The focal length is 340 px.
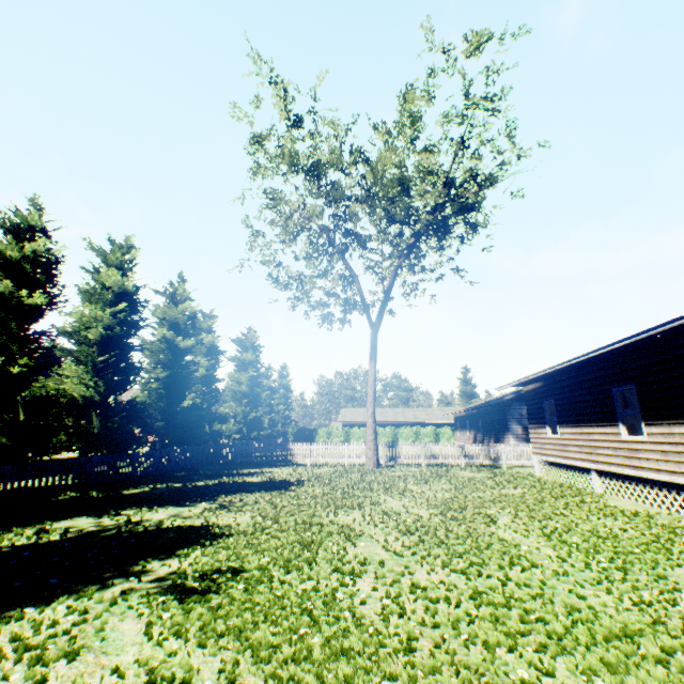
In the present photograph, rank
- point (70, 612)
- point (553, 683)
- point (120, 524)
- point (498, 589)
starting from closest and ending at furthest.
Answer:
point (553, 683)
point (70, 612)
point (498, 589)
point (120, 524)

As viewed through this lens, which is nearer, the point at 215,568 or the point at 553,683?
the point at 553,683

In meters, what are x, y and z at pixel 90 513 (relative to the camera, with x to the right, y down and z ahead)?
(-6.65, 4.53, 9.03)

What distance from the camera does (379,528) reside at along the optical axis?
761 centimetres

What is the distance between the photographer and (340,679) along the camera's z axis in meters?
3.04

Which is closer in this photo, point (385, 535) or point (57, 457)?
point (385, 535)

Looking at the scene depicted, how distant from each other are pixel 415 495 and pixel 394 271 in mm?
14965

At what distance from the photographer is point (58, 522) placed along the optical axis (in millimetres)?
8164

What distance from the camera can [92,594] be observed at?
450 cm

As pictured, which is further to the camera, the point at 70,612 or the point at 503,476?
the point at 503,476

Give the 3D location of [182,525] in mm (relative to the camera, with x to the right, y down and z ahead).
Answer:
(-3644, 4181, 7801)

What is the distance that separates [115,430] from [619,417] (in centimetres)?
2007

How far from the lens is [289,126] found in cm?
1650

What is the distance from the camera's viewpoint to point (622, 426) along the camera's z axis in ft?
35.1

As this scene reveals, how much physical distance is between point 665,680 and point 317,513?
23.3 ft

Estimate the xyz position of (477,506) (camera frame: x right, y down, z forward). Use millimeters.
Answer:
(3959, 4804, 10016)

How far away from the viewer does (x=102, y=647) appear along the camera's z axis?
352cm

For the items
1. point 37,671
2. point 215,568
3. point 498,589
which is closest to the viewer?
point 37,671

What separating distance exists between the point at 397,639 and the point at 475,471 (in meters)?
16.6

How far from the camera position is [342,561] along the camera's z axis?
565 centimetres

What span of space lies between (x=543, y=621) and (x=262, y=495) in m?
9.40

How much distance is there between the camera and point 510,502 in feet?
33.8

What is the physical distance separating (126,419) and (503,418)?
24.9m
